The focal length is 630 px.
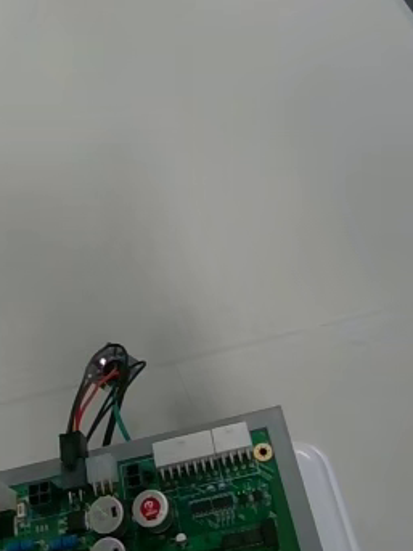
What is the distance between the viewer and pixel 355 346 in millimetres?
513

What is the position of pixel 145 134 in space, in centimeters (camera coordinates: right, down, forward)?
(-6.8, -15.6, 70.3)

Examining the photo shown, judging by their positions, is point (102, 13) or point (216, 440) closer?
point (216, 440)

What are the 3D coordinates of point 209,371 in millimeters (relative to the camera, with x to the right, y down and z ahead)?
(2, 80, 521)

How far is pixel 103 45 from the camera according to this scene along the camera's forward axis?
81.4 cm

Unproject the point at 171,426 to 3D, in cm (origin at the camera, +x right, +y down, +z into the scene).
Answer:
(-2.8, 12.0, 49.8)

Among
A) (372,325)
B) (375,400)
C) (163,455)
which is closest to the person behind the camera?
(163,455)

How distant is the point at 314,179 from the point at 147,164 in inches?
6.91

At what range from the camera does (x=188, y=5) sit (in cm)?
83.0

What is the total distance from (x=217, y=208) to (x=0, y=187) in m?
0.256

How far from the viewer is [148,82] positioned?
0.753 meters

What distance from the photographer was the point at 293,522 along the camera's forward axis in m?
0.301

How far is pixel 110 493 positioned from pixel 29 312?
30.9cm

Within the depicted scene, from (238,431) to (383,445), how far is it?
0.604 ft

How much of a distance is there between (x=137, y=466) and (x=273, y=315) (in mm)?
247

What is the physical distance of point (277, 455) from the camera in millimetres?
320

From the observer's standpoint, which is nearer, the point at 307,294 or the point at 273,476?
the point at 273,476

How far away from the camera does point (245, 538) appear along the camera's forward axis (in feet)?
0.977

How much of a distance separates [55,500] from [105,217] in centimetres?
36.8

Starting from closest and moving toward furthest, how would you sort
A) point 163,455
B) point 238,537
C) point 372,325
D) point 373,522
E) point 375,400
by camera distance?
point 238,537, point 163,455, point 373,522, point 375,400, point 372,325

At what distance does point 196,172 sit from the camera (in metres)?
0.654

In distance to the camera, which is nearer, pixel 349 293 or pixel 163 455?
pixel 163 455

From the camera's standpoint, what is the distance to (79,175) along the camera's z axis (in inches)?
26.92
